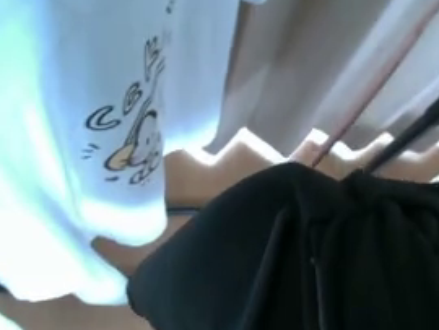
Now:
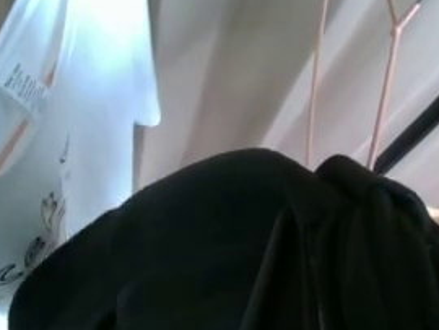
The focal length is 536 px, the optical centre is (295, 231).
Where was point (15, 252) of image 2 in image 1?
[113, 93]
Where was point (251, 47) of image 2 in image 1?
out of view
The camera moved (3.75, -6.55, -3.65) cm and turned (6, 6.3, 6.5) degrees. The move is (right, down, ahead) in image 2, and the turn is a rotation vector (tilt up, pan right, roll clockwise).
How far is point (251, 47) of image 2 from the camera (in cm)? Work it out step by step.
Same point in image 1: out of view, so can't triangulate
Depth ≈ 73.0 cm
